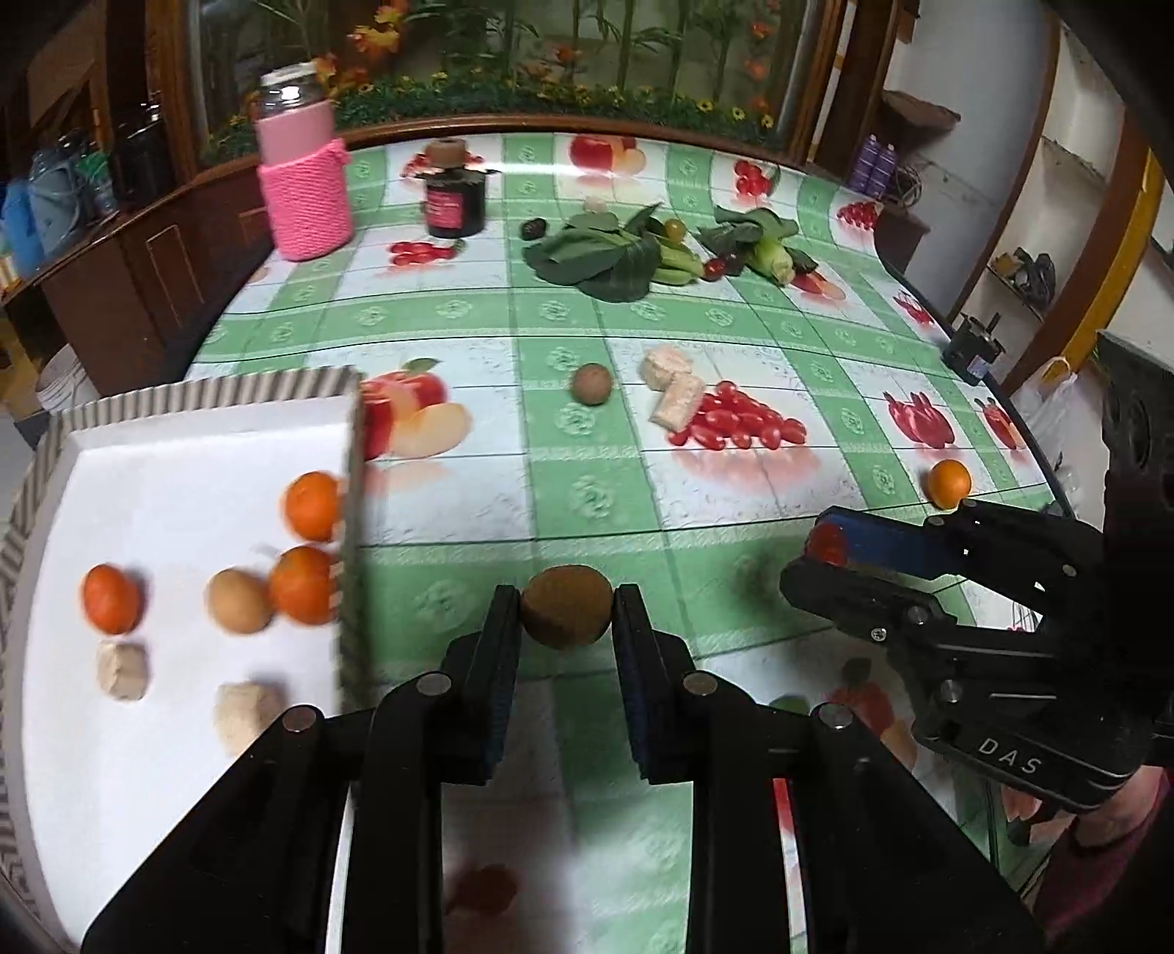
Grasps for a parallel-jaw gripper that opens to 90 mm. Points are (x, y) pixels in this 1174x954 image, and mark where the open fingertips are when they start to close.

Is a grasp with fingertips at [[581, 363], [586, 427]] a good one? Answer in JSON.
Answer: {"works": true}

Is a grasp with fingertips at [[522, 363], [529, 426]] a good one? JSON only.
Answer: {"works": false, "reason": "misses"}

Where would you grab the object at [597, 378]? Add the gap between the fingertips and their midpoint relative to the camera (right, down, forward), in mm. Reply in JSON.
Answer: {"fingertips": [[581, 360], [599, 432]], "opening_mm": 56, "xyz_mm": [13, -47, 240]}

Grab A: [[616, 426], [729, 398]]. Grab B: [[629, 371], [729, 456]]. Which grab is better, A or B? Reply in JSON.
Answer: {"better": "A", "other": "blocked"}

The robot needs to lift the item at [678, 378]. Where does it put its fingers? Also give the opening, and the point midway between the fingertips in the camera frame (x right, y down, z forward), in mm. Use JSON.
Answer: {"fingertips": [[620, 415], [728, 408]], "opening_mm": 66, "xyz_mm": [60, -38, 237]}

